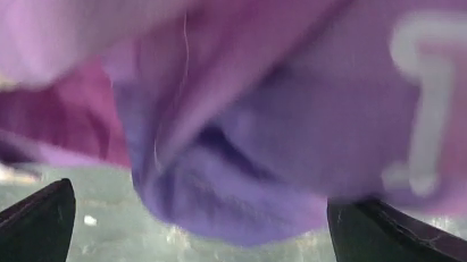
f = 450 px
**Question:** How far are you from the purple-pink cloth seen at column 301, row 40? Measure from the fingertips. Report lengths in centimetres. No need to be exact.
**Answer:** The fingertips are 7 centimeters from the purple-pink cloth seen at column 301, row 40.

